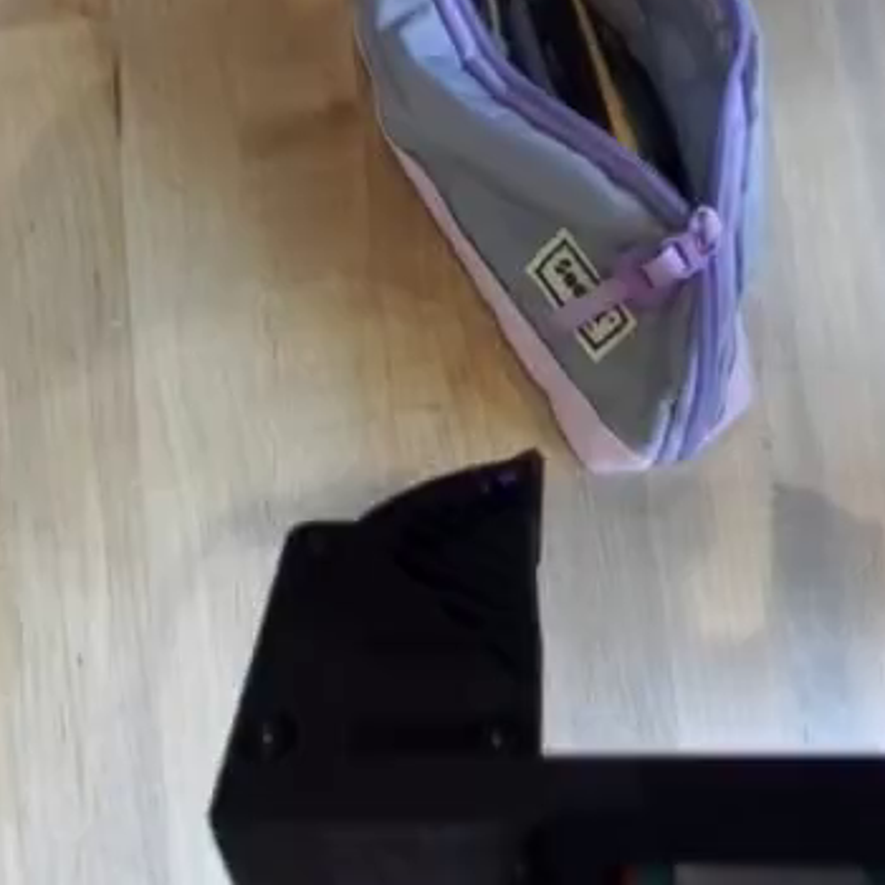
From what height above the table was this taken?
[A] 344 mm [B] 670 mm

[A] 344 mm

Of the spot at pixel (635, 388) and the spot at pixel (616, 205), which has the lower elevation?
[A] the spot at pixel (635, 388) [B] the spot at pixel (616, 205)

[A] the spot at pixel (635, 388)

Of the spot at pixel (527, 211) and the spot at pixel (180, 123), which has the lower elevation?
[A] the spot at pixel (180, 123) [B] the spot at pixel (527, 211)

[A] the spot at pixel (180, 123)

